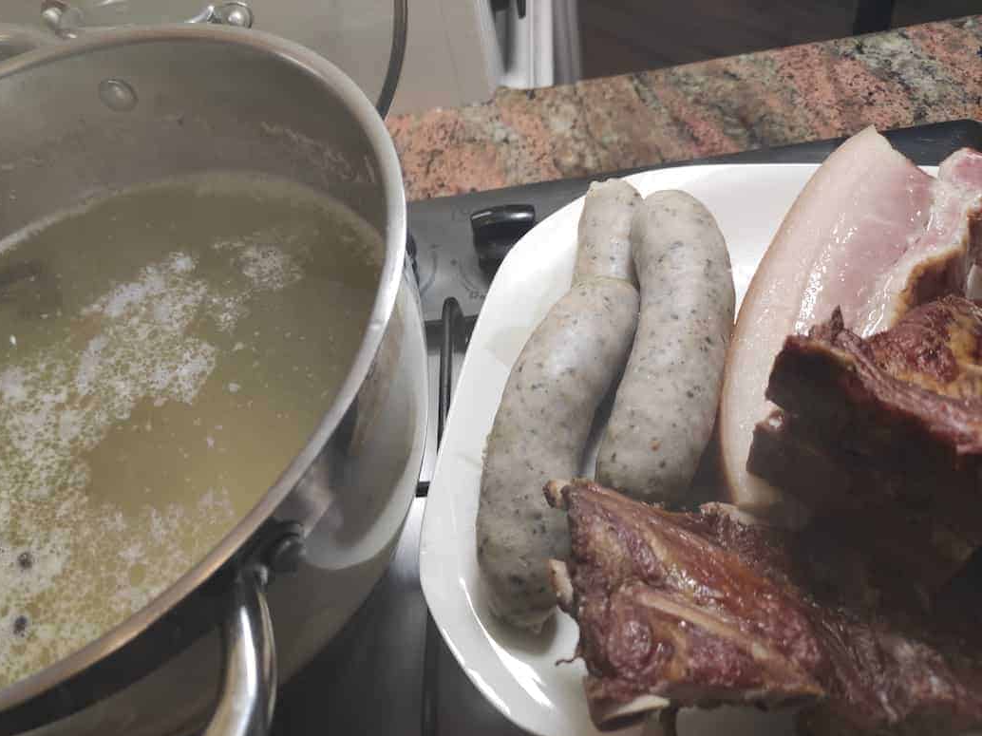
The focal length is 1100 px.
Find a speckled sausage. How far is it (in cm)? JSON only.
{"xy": [555, 410], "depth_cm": 43.9}
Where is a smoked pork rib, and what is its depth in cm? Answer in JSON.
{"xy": [680, 606], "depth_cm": 36.0}
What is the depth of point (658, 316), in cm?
45.1
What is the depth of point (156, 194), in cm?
56.8
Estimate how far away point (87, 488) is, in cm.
46.7
